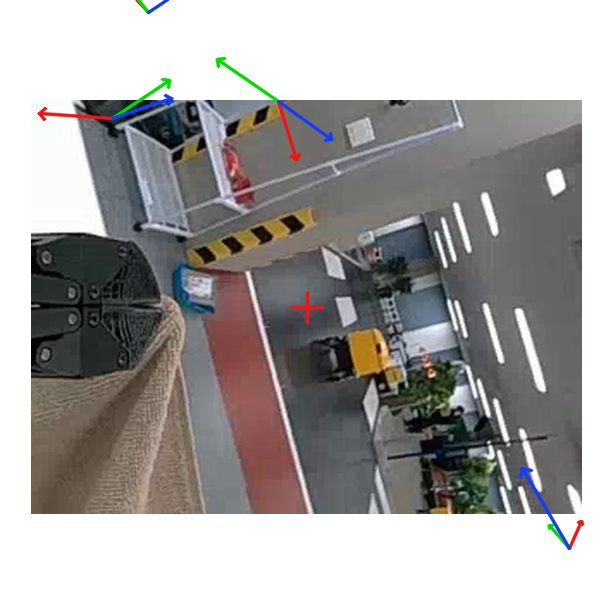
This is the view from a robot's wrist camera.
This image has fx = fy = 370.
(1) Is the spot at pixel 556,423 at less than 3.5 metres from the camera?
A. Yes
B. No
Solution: B
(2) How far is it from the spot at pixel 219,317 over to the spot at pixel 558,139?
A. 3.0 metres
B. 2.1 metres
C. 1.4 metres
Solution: B
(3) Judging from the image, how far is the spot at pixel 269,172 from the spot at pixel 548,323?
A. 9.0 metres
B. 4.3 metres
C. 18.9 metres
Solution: B
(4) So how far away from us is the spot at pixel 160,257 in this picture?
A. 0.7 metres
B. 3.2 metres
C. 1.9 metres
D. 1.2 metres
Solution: C
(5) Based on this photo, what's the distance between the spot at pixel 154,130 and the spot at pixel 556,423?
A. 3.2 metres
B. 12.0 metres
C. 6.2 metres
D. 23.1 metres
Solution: C
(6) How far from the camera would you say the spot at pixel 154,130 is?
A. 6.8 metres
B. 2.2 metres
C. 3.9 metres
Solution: B
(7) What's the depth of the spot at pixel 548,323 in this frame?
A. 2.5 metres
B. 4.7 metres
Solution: B
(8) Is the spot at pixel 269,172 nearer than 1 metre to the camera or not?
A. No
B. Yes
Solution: A
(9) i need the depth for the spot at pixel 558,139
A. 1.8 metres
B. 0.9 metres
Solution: A
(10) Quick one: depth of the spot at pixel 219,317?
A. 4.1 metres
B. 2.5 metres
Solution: B
